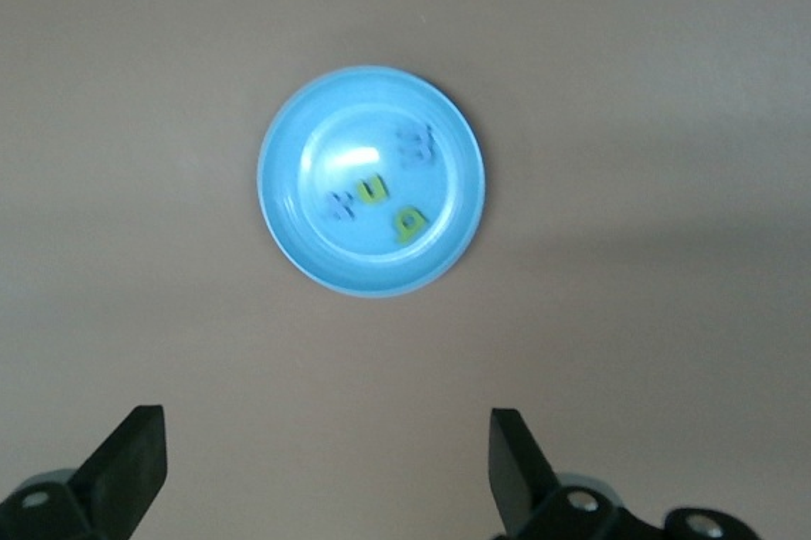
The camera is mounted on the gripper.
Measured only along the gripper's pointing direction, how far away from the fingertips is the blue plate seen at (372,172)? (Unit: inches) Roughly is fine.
Close to 14 inches.
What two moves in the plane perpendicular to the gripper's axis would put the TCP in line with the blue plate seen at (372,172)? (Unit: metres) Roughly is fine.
Shift 0.02 metres to the right and 0.09 metres up.
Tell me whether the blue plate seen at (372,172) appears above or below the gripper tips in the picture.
In the picture, the blue plate seen at (372,172) is above the gripper tips.
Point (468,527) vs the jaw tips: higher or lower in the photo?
In the photo, point (468,527) appears lower than the jaw tips.
